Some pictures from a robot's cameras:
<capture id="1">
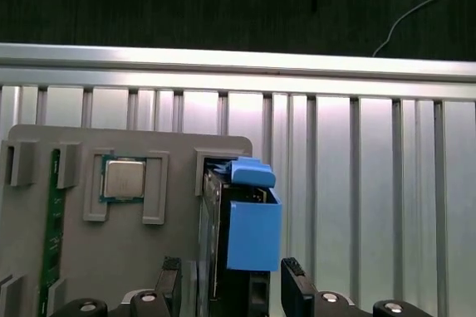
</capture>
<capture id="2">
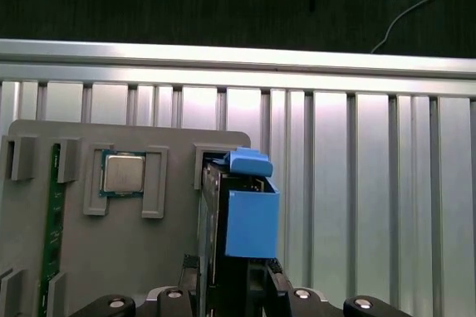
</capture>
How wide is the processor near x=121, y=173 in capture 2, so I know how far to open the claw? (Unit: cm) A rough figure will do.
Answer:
~3cm
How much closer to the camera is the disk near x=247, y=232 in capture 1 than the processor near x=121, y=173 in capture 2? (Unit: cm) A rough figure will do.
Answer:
14cm
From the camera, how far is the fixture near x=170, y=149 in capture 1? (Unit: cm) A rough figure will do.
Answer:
~28cm
